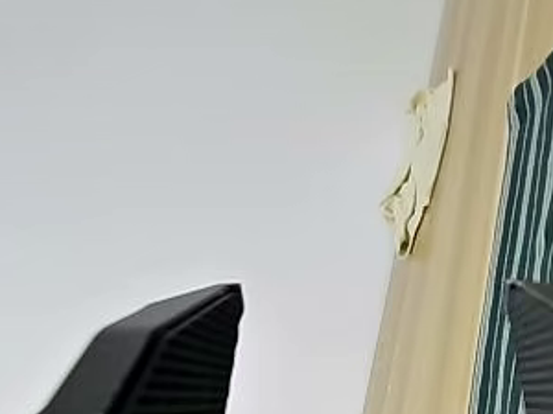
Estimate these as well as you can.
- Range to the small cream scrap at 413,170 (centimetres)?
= 68.1
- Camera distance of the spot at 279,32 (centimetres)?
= 76.5
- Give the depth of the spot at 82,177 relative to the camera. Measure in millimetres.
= 709
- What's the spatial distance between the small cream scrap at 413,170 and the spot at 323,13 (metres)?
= 0.258
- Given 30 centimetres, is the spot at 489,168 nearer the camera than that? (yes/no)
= no
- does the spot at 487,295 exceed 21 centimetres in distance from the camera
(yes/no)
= yes
